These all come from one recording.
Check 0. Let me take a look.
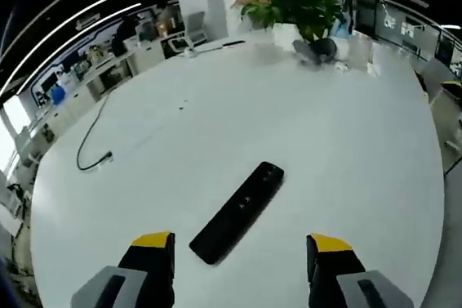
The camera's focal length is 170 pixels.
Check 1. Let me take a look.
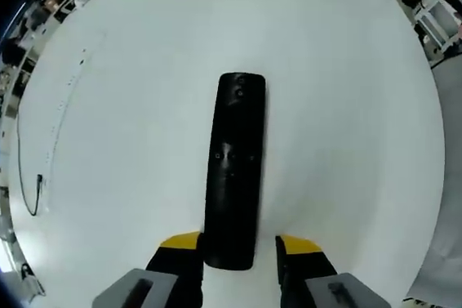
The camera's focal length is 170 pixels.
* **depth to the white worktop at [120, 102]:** 14.0 cm
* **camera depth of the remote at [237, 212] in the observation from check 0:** 19.5 cm
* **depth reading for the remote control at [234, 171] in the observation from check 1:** 10.7 cm
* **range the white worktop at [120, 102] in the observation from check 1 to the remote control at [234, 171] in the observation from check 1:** 14.1 cm
